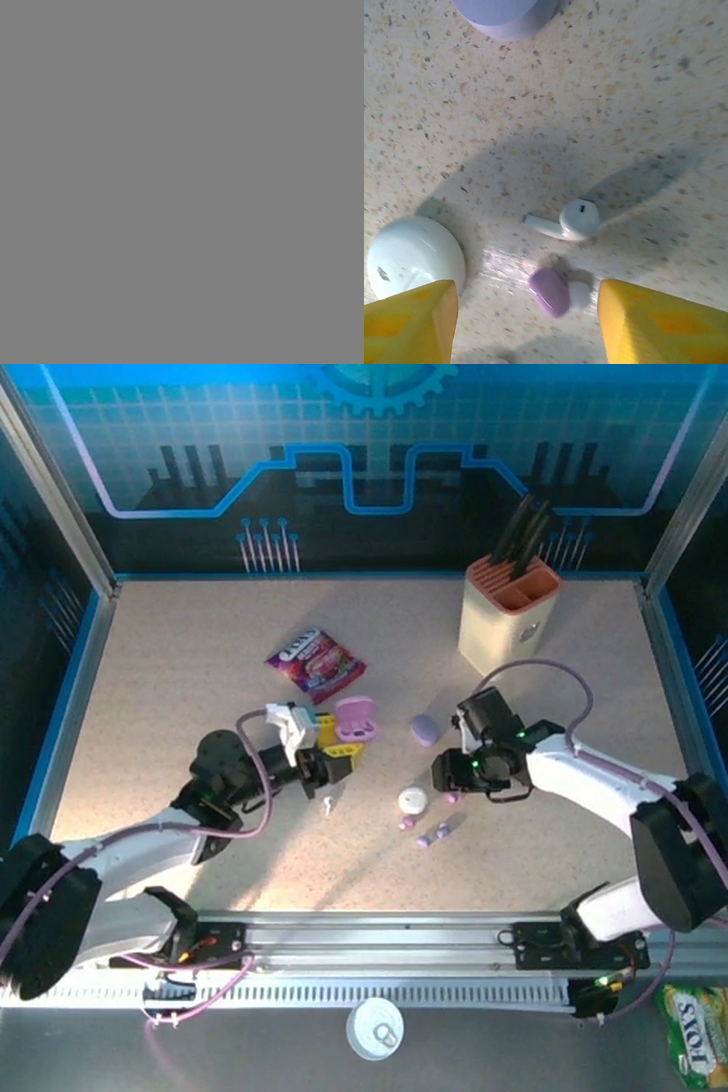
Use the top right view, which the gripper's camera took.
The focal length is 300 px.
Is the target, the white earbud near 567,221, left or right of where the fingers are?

Confirmed: right.

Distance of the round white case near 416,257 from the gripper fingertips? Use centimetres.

roughly 6.1 centimetres

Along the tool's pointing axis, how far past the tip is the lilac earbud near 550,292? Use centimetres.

2.3 centimetres ahead.

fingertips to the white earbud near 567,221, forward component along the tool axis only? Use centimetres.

3.1 centimetres from the fingertips.

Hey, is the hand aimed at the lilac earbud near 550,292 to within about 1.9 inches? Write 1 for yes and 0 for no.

1

